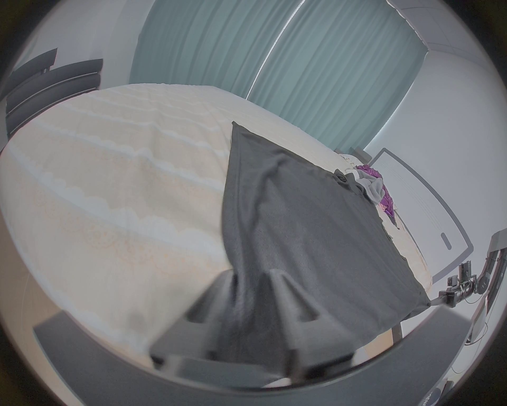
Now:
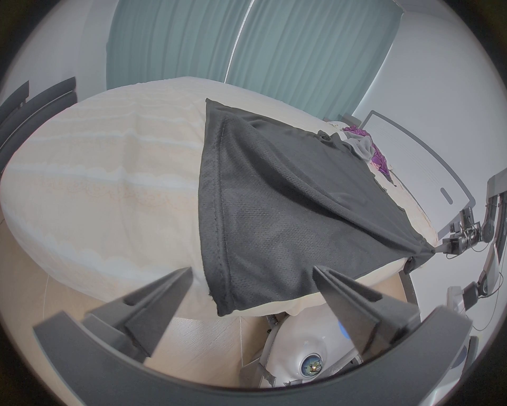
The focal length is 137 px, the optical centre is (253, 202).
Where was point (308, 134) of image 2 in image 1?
[327, 174]
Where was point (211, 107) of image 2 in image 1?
[237, 133]
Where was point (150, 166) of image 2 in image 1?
[167, 211]
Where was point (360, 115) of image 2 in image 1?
[372, 151]
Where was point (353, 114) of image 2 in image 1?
[365, 149]
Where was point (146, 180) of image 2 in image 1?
[161, 233]
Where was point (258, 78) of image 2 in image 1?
[280, 101]
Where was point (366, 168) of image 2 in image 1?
[375, 213]
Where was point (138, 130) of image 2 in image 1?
[155, 151]
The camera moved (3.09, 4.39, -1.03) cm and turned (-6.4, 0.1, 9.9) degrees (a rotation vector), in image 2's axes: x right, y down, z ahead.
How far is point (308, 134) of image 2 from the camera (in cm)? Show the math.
Match in image 1: (327, 174)
Lens distortion: too large to triangulate
Depth ≈ 37.2 cm
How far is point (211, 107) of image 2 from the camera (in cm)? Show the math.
Match in image 1: (237, 133)
Lens distortion: too large to triangulate
Depth ≈ 24.5 cm
